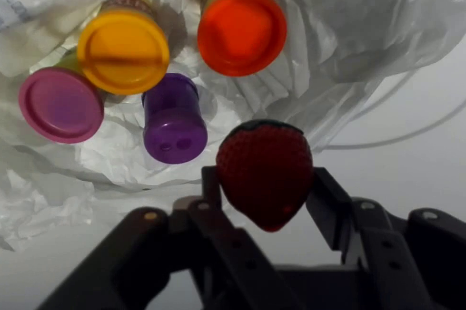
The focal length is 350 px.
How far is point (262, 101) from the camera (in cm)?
28.8
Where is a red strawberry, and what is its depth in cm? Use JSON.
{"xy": [269, 177], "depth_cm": 15.3}
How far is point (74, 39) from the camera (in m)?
0.224
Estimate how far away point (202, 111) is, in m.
0.291
